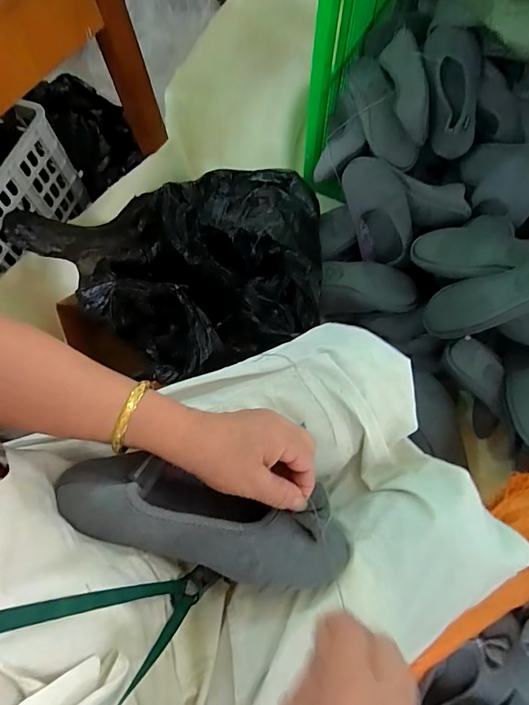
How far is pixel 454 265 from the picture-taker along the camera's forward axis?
0.718 meters

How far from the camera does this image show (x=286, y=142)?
1.088 m

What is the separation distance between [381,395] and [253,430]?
0.160 metres

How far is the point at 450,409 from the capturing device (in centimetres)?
83.1

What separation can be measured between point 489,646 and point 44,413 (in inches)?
27.24

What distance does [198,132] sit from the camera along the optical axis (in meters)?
1.029

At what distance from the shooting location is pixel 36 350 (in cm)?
30.5

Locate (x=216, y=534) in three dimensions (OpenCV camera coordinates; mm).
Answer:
(-37, 140, 330)

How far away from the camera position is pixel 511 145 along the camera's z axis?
0.755m

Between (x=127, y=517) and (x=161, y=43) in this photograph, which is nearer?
(x=127, y=517)

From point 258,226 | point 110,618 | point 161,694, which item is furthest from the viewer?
point 258,226

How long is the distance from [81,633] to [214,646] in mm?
156

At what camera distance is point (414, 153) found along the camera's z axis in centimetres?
78.4

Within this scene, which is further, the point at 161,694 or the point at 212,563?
the point at 212,563

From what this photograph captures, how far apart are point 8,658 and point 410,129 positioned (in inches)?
33.47

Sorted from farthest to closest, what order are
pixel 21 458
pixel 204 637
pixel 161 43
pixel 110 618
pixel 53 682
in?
1. pixel 161 43
2. pixel 204 637
3. pixel 21 458
4. pixel 110 618
5. pixel 53 682

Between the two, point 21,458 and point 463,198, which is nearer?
point 21,458

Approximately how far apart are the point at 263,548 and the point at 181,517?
2.87 inches

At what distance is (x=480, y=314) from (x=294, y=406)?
423 mm

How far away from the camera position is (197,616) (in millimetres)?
362

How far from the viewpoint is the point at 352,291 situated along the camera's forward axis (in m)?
0.787

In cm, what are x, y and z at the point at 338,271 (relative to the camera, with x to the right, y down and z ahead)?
(13.4, -14.8, 78.6)

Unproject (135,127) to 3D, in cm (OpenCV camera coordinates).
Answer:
(-22.3, -38.7, 74.1)
